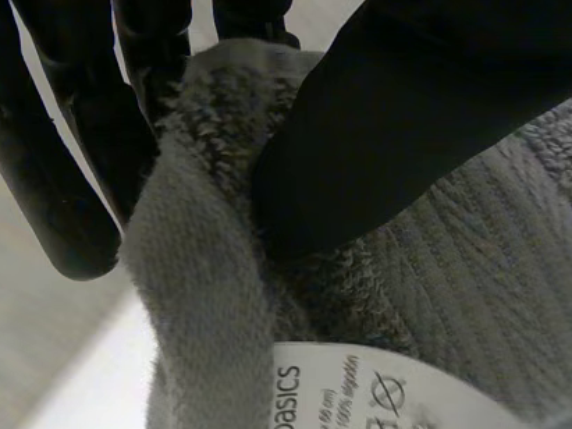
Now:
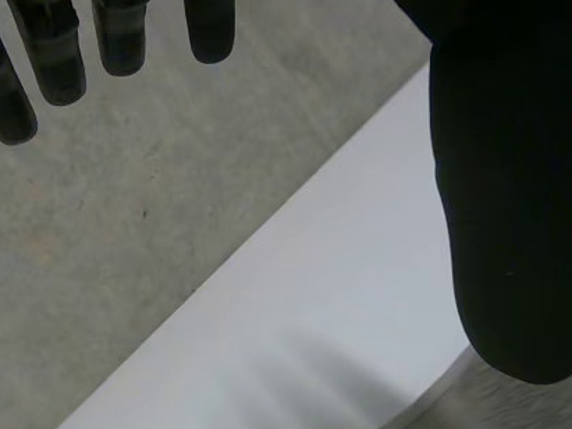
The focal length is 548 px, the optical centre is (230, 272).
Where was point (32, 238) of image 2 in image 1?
[8, 230]
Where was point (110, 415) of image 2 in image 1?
[100, 379]
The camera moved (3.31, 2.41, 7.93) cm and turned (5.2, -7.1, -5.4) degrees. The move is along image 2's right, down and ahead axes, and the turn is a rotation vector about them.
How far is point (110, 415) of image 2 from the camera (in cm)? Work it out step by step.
Match in image 1: (100, 379)
Lens distortion: small
Without the rotation = (100, 379) rotated by (-5.2, 7.1, 5.4) degrees = (156, 419)
Shift in x = 156 - 110 = 46 px
Pixels from centre = 156 - 230 = -74 px
Depth = (focal length * move right - pixels from centre * move ahead) / shift = (548 * 3.31 - (-74) * 7.93) / 46 = (1813.88 - (-586.82)) / 46 = 2400.7 / 46 = 52.2 cm
